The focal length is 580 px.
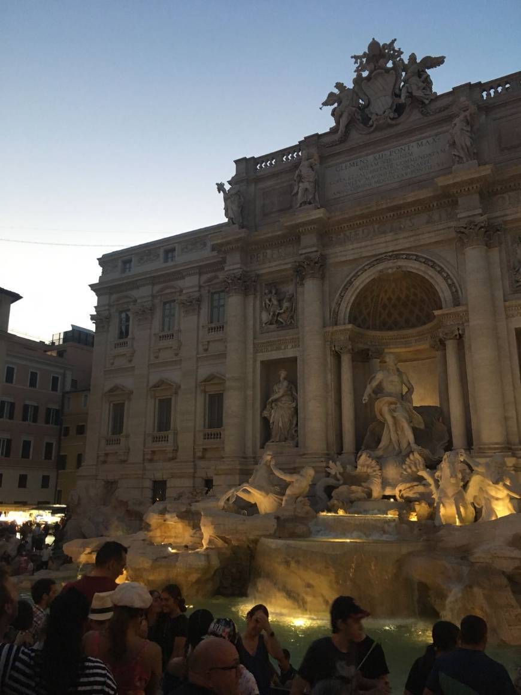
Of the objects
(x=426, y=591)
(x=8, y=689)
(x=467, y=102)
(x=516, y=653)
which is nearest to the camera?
(x=8, y=689)

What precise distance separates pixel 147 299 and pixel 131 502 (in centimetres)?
932

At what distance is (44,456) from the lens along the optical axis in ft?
122

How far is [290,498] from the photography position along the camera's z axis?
1662 centimetres

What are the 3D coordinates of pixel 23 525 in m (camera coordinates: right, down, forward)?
(-9.77, 7.33, 24.11)

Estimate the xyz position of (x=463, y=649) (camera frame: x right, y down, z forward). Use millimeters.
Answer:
(1260, 1873, 3621)

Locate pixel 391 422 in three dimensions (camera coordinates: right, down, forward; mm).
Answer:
(4328, 2474, 19234)

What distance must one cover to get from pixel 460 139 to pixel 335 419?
10.6m

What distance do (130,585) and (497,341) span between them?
17134 millimetres

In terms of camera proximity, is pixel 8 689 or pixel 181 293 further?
pixel 181 293

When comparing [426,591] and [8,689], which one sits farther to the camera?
[426,591]

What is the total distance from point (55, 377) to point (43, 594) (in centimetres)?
3526

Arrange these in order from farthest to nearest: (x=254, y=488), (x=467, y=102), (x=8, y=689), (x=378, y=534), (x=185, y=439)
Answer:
1. (x=185, y=439)
2. (x=467, y=102)
3. (x=254, y=488)
4. (x=378, y=534)
5. (x=8, y=689)

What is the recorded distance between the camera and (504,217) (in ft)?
63.5

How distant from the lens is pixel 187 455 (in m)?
24.2

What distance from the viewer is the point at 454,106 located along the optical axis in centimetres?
2069

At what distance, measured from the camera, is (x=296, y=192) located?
23250 mm

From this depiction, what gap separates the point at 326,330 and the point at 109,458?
11868 mm

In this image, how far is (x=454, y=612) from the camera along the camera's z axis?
10.4m

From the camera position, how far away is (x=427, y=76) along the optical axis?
22.0 metres

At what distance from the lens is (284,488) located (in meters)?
18.1

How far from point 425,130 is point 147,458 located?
17.3 meters

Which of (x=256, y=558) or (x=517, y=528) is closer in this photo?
(x=517, y=528)
